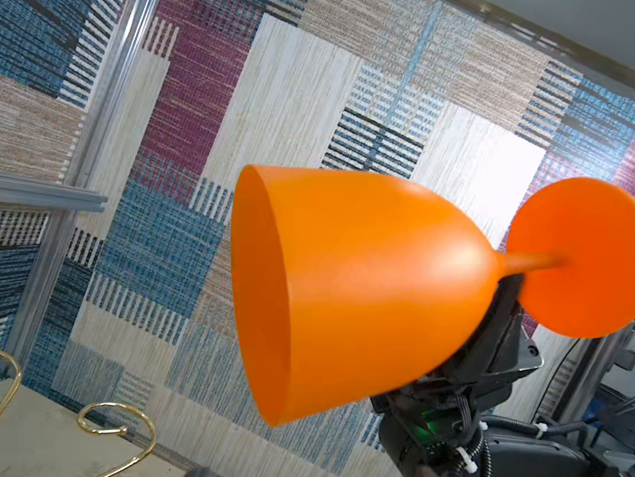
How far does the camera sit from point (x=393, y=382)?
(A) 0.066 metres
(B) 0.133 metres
(B) 0.133 metres
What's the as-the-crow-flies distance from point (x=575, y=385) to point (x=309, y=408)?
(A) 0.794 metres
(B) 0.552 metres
(A) 0.794 metres
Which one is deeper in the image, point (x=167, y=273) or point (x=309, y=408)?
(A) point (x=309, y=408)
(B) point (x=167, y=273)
(B) point (x=167, y=273)
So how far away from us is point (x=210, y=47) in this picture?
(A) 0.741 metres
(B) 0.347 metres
(A) 0.741 metres
